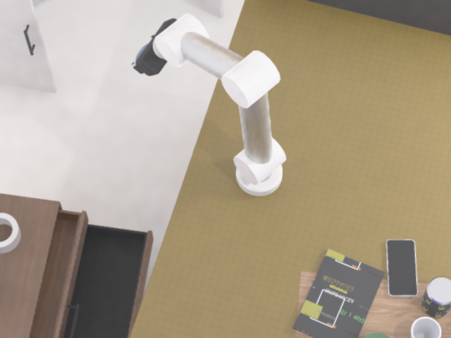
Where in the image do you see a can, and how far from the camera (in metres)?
(437, 297), 2.970 metres

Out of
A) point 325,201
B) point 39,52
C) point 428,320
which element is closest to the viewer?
point 428,320

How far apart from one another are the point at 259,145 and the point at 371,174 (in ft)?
1.258

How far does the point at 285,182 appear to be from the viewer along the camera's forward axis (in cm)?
322.4

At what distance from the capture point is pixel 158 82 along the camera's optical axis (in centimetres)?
428.4

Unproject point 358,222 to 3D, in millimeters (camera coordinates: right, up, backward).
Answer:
(348, -139, -3175)

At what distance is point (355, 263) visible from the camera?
3113 millimetres

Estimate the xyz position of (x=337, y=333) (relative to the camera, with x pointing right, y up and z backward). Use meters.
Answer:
(0.282, -0.412, -3.036)

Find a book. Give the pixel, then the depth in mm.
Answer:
(339, 298), 3075 mm

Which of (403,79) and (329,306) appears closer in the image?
(329,306)

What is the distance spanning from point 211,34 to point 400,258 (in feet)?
4.986

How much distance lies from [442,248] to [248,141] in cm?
59.1

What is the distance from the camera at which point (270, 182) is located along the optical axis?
10.455 feet

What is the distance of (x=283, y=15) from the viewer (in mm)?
3442

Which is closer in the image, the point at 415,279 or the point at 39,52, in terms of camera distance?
the point at 415,279

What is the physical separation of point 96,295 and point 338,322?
91.5 centimetres

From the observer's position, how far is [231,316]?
10.069 ft

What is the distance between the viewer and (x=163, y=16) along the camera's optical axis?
4398mm

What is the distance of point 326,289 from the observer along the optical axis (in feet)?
10.119
